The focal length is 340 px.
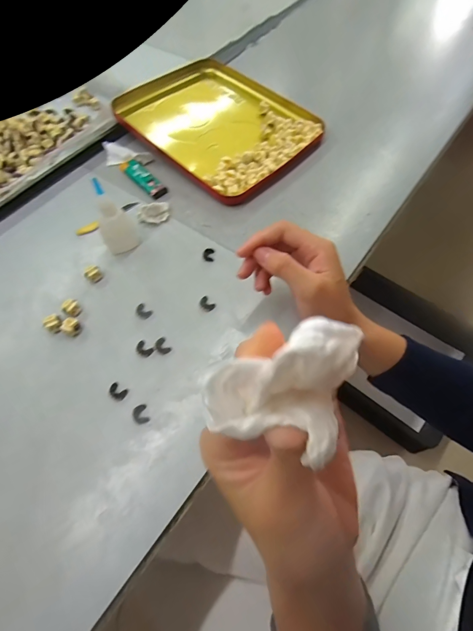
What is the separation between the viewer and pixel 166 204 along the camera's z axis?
41.4 centimetres

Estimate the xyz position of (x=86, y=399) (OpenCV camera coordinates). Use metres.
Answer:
(-0.135, 0.075, 0.303)

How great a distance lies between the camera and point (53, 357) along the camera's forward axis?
0.328 m

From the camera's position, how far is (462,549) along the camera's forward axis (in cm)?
30.3

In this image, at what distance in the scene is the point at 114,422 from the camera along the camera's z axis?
0.291 m

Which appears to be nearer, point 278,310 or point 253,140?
point 278,310

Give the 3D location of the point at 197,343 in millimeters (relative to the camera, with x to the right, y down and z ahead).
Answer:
(-38, 28, 329)

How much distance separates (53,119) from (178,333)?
40.4 centimetres

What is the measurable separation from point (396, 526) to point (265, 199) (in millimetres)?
384

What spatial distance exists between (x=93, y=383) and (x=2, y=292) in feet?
0.520

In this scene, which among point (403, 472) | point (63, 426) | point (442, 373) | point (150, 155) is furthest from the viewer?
point (150, 155)

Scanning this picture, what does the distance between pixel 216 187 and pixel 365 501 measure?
0.387m

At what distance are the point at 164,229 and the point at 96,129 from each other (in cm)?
20.4

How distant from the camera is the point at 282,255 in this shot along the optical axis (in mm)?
277

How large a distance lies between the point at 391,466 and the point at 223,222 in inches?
13.70

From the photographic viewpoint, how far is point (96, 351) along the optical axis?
0.327 m

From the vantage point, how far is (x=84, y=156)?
18.07 inches

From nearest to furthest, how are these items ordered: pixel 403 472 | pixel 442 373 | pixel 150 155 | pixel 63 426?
pixel 63 426
pixel 442 373
pixel 403 472
pixel 150 155

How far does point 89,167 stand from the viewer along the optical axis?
456mm

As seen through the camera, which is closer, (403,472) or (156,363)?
(156,363)

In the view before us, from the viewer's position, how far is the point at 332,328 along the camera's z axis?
102 mm

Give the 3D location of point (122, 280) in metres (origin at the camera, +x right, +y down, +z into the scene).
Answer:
(-0.124, -0.038, 0.368)
